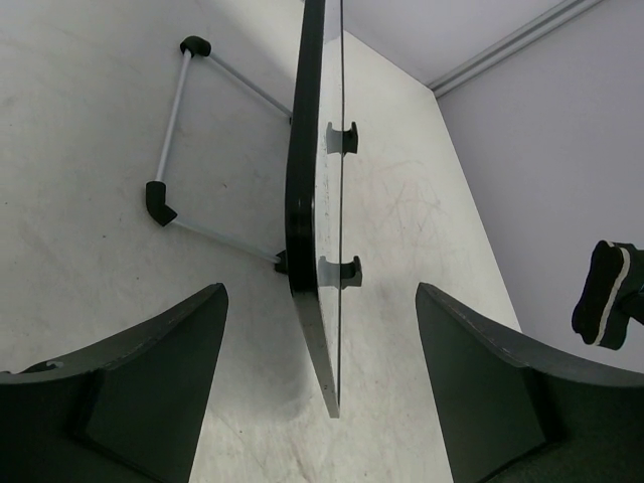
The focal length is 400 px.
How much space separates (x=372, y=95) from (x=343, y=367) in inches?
15.63

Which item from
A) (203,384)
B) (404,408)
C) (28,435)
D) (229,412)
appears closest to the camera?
(28,435)

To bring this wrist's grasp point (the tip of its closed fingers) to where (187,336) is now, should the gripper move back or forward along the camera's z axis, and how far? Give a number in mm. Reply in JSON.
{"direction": "back", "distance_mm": 40}

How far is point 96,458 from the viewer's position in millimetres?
69

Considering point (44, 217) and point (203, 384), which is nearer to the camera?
point (203, 384)

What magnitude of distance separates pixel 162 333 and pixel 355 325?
0.240m

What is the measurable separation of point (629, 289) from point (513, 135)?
0.578 m

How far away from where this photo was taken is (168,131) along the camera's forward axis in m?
0.246

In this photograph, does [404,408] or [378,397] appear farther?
[404,408]

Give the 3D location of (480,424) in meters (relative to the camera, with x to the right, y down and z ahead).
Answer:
(0.036, 0.041, 0.091)

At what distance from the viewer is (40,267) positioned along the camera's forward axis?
0.169 metres

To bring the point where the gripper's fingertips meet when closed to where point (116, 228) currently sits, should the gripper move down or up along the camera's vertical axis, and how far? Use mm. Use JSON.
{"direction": "up", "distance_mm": 27}

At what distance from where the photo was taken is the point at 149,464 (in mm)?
87

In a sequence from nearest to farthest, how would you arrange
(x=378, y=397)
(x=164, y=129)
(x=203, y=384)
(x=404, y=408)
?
1. (x=203, y=384)
2. (x=164, y=129)
3. (x=378, y=397)
4. (x=404, y=408)

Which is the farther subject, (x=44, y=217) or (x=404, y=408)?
(x=404, y=408)

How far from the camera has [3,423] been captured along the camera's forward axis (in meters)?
0.050

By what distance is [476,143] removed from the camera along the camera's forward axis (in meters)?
0.799

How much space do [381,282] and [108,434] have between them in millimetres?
325

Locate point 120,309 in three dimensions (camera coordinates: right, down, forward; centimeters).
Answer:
(-9.8, 2.9, 18.8)

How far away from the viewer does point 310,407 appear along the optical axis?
257mm

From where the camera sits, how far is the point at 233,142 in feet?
0.955

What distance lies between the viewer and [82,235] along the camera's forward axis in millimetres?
186

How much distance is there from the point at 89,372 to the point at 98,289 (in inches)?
5.23

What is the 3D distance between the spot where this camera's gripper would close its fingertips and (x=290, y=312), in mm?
130

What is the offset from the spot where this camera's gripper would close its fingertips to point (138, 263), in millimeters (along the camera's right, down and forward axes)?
(-95, -9, 53)

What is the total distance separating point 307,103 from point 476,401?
0.263ft

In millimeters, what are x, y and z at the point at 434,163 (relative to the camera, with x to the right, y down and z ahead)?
(179, -139, 650)
